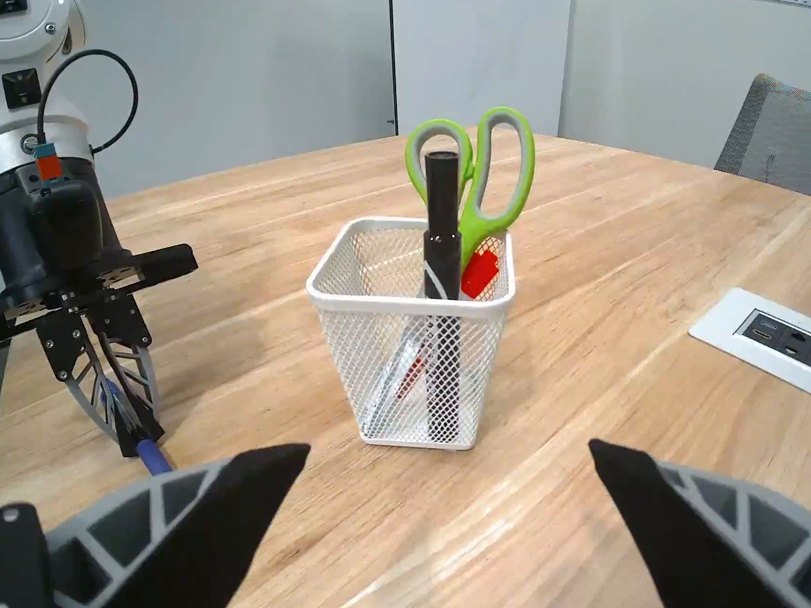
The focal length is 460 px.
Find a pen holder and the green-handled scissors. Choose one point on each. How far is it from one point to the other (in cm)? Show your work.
Pen holder: at (413, 357), depth ≈ 22.2 cm
Green-handled scissors: at (476, 226), depth ≈ 25.7 cm
Gap across the image ≈ 7.8 cm
Depth gap = 25.7 - 22.2 = 3.5 cm
Total distance = √(gap across the image² + depth gap²) = √(7.8² + 3.5²) = 8.5 cm
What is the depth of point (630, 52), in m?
2.416
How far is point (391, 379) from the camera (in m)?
0.233
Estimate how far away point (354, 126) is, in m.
2.177
